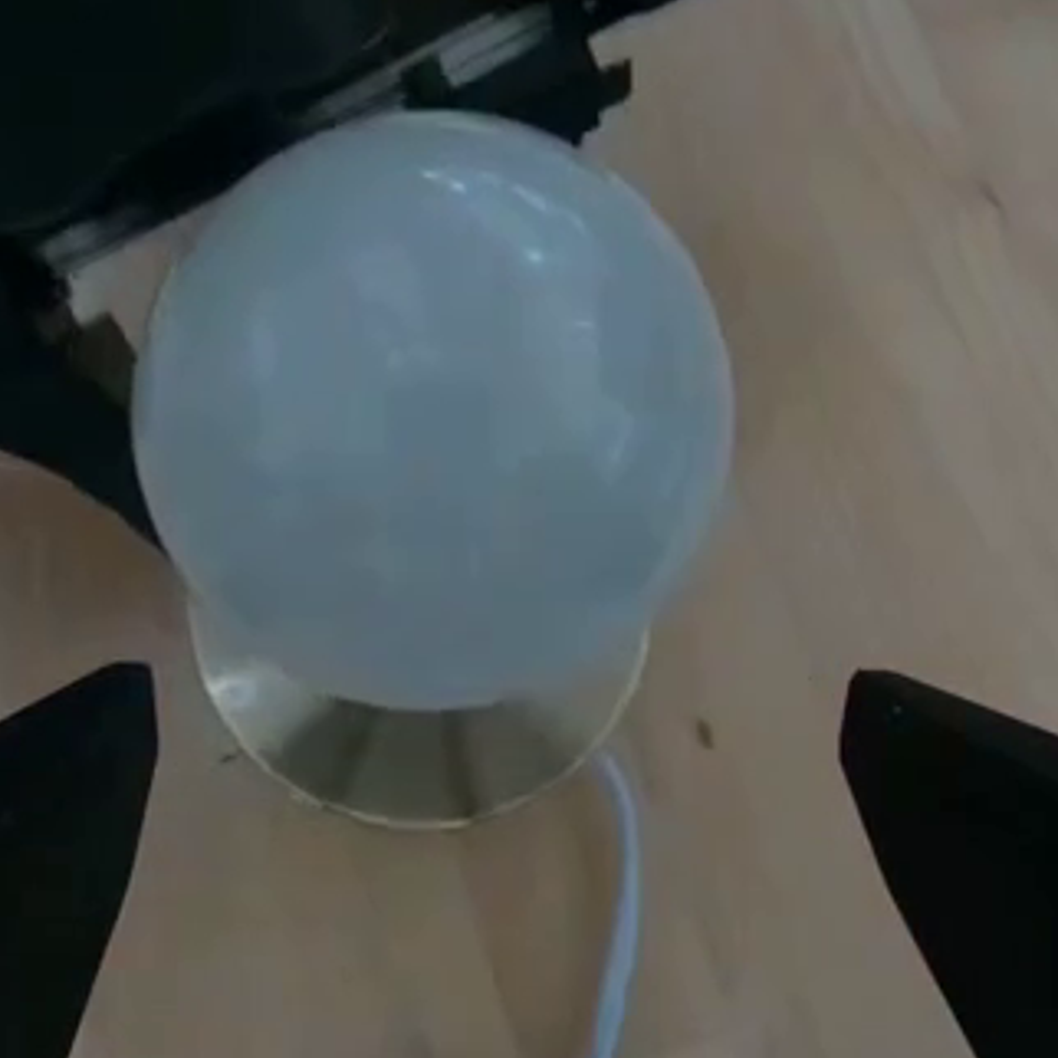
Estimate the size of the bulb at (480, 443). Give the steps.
Physical size ≈ 5.8 cm
Edge pixels: (184, 253), (681, 573)
Size in pixels = √((681 − 184)² + (573 − 253)²) = 591 px
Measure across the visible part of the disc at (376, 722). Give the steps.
Physical size ≈ 8.1 cm
Edge pixels: (222, 714), (606, 736)
Size in pixels = √((606 − 222)² + (736 − 714)²) = 385 px
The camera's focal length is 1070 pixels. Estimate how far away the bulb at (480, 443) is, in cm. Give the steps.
Depth = focal length × physical size / size in pixels = 1070 × 5.8 / 591 = 10.5 cm
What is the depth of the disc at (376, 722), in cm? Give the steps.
Depth = focal length × physical size / size in pixels = 1070 × 8.1 / 385 = 22.5 cm
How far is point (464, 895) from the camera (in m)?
0.221
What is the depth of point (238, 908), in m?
0.221
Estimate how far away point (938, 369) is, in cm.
24.4
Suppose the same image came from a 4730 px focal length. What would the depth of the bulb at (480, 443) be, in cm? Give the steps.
Depth = focal length × physical size / size in pixels = 4730 × 5.8 / 591 = 46.4 cm
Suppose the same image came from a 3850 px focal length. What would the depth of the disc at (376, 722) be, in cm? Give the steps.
Depth = focal length × physical size / size in pixels = 3850 × 8.1 / 385 = 81.0 cm
